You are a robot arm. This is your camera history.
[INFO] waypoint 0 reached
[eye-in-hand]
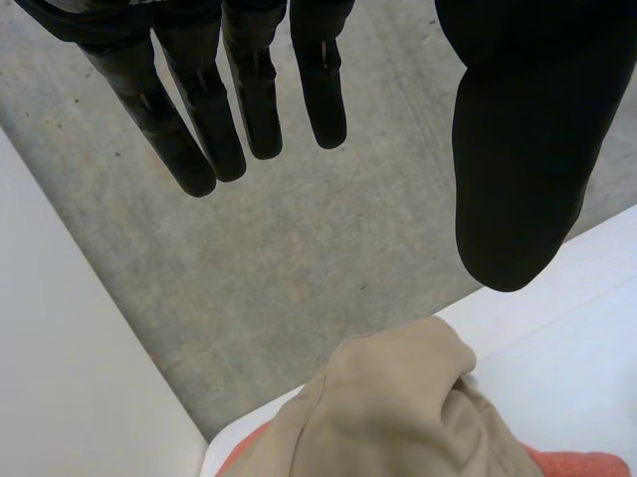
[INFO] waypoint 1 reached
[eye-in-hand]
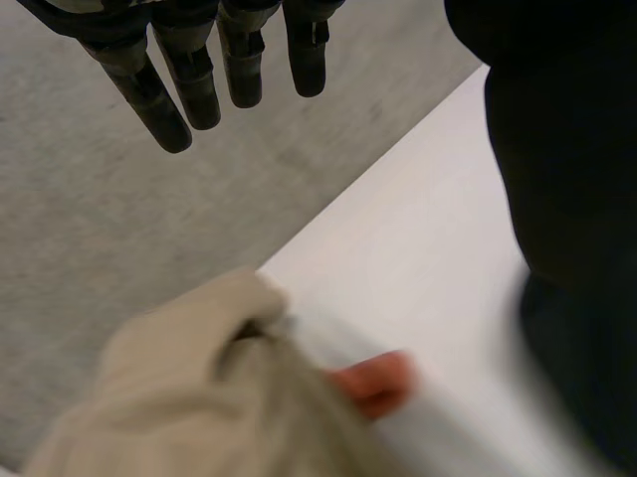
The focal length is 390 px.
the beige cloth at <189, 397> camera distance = 229mm
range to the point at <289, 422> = 229mm
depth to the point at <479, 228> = 392mm
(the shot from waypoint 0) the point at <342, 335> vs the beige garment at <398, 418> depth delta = 398mm
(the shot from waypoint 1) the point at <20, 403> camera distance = 537mm
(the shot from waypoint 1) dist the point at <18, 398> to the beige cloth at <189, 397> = 474mm
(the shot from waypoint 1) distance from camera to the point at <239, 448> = 209mm
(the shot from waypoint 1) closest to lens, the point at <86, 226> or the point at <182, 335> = the point at <182, 335>
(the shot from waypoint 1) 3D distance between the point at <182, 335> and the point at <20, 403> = 441mm
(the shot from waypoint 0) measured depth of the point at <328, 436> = 286mm
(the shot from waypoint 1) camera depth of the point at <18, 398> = 535mm
